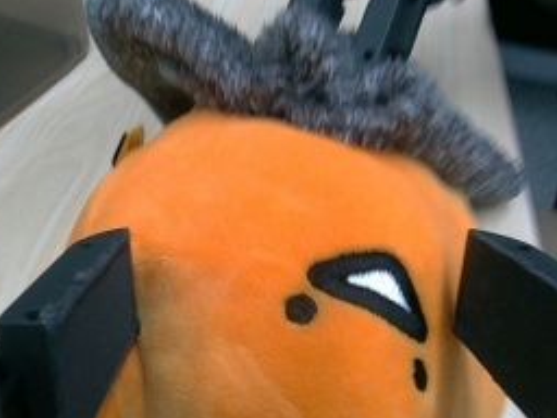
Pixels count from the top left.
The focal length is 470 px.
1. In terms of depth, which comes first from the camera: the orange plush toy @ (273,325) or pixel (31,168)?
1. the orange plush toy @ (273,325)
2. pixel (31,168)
1. the orange plush toy @ (273,325)
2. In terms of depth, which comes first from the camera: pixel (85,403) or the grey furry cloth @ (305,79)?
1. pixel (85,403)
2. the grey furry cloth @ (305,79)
1. pixel (85,403)
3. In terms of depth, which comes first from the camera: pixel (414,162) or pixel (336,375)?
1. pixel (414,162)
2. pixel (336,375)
2. pixel (336,375)
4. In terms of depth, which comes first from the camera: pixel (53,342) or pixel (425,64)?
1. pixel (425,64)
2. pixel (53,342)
2. pixel (53,342)
